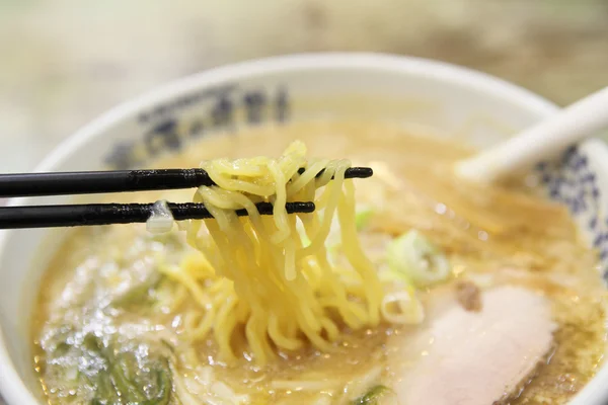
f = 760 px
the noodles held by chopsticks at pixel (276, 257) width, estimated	6 cm.
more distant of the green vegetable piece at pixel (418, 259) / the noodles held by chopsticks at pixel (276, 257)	The green vegetable piece.
